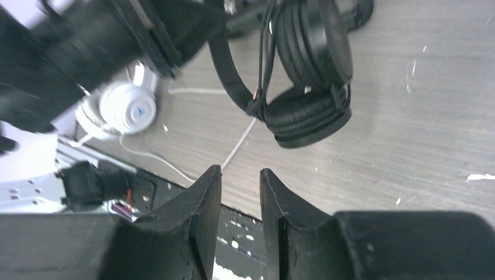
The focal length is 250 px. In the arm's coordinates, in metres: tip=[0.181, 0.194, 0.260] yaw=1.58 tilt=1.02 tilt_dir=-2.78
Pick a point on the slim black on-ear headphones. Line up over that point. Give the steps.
Slim black on-ear headphones: pixel (308, 113)
Spot straight below the gripper: (326, 163)
Gap right in the image ~ 0.029 m, after correcting for the viewing angle (in raw pixels, the point is left of the landing spot)
Gap up in the image ~ 0.040 m
Image right, in the arm's axes = (cos(yaw), sin(yaw)) = (cos(1.58), sin(1.58)) = (-0.009, 1.000)
Image up, in the arm's axes = (-sin(yaw), cos(yaw)) = (-1.000, -0.009)
Move = gap right * image right + gap up * image up = 0.029 * (-0.009, 1.000) + 0.040 * (-1.000, -0.009) = (-0.040, 0.029) m
Goal = tip + move = (0.181, 0.194) + (-0.040, 0.029) = (0.141, 0.223) m
Distance to move = sqrt((-0.040)**2 + 0.029**2) = 0.049 m
Lined up before moving (within 0.02 m)? 0.049 >= 0.02, so no
